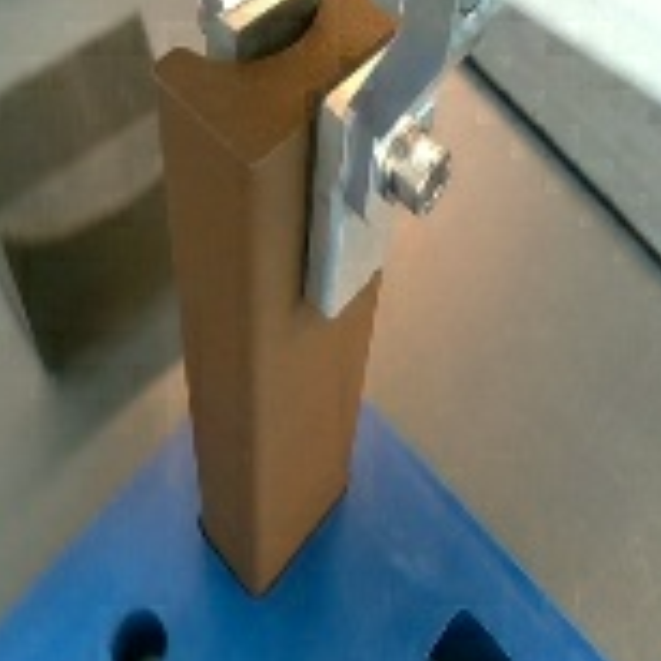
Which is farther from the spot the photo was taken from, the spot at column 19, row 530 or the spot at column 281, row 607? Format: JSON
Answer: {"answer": "spot at column 19, row 530"}
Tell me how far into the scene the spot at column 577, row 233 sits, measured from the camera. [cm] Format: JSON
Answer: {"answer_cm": 37.9}
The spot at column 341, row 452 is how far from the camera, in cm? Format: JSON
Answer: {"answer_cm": 21.7}
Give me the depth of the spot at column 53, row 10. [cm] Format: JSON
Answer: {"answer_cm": 41.0}
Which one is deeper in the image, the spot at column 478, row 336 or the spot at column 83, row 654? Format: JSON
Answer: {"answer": "spot at column 478, row 336"}
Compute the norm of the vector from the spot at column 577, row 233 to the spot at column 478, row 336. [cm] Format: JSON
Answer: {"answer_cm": 8.0}
